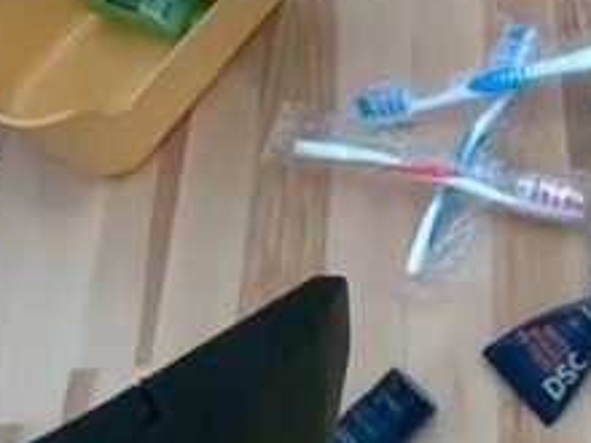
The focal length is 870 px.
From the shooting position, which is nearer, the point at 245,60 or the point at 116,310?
the point at 116,310

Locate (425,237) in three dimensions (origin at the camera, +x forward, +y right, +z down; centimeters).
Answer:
(44.8, 6.8, 0.8)

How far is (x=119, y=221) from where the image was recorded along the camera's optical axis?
1.713ft

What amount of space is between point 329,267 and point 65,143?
15.3 centimetres

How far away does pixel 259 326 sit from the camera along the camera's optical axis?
0.307 feet

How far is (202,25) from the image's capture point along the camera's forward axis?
1.634 ft

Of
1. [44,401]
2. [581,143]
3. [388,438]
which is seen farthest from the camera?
[44,401]

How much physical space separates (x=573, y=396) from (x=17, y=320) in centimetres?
30.1

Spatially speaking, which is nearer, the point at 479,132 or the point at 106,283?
the point at 479,132

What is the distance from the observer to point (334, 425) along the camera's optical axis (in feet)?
0.338

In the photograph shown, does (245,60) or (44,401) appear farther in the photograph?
(245,60)

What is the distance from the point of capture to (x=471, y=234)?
0.444 meters

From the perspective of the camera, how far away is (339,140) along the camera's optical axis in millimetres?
498

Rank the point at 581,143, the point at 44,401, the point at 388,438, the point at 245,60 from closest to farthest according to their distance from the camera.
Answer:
the point at 388,438, the point at 581,143, the point at 44,401, the point at 245,60

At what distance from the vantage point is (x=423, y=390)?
1.325 feet

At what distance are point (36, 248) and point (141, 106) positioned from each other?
0.110 m

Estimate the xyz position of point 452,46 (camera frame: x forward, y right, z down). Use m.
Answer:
(0.503, 0.092, -0.103)

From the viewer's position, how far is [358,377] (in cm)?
43.1

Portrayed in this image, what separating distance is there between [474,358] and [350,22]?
0.755ft

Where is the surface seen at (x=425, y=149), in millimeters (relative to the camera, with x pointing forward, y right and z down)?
(474, 72, -40)

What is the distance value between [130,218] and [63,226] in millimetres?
41

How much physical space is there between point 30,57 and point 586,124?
0.341 metres

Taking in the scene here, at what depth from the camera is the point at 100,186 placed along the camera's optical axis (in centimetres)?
53.9
